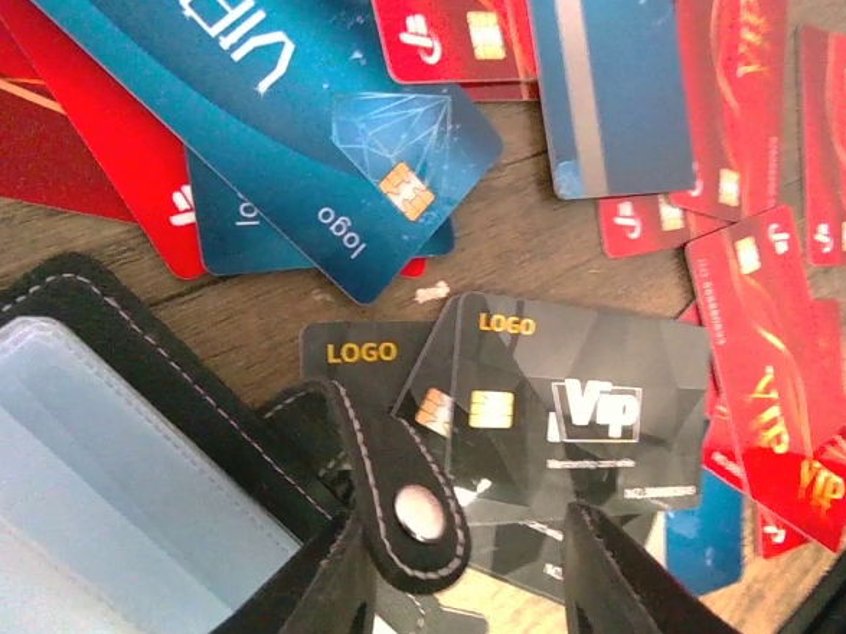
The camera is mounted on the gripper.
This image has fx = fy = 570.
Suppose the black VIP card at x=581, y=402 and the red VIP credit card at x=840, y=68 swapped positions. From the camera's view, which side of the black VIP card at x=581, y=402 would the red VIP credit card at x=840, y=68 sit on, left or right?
left
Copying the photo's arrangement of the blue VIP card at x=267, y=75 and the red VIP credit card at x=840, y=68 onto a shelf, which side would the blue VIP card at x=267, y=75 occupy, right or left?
left
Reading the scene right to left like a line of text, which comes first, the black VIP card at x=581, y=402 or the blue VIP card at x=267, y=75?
the black VIP card
